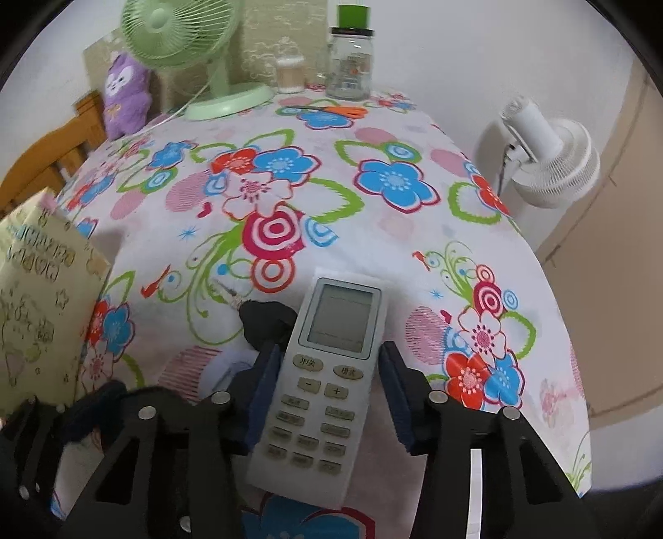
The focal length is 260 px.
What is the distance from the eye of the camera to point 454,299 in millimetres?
155

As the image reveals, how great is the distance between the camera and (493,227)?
7.71 inches

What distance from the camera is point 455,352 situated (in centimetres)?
13.4

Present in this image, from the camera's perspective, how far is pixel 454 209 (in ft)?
0.67

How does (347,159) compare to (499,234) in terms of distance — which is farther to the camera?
(347,159)

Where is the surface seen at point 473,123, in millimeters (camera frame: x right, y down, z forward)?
(385, -431, 505)

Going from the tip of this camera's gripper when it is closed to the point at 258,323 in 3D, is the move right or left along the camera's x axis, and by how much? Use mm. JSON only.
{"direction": "left", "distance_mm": 41}

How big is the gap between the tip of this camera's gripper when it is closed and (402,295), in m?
0.06

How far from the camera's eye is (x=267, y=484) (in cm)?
8.8

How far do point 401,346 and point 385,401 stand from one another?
0.03m

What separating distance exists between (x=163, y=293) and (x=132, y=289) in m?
0.03

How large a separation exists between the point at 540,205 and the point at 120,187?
797mm

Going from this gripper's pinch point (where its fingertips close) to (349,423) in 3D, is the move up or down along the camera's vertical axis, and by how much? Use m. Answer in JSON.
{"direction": "down", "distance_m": 0.026}

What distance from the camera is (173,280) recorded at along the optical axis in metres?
0.16

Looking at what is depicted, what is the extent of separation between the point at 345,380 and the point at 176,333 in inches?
4.21

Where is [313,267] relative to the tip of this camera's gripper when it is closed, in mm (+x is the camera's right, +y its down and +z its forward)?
(-12, -47, 35)

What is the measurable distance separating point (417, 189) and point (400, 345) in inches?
5.94

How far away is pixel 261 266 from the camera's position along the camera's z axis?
164 mm

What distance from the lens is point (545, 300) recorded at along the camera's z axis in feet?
0.51

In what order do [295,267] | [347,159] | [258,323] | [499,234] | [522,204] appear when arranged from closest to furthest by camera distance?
[258,323]
[295,267]
[499,234]
[347,159]
[522,204]

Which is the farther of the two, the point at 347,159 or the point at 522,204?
the point at 522,204

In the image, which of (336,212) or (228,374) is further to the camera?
(336,212)

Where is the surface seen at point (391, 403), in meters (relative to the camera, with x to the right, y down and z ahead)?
(0.024, 0.046, 0.089)

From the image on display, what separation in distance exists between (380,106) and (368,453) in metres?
0.46

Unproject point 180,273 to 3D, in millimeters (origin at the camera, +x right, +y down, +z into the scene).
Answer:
(-107, -8, 161)

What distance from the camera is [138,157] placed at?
270 millimetres

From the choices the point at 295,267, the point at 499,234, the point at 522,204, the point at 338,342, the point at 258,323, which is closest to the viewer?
the point at 338,342
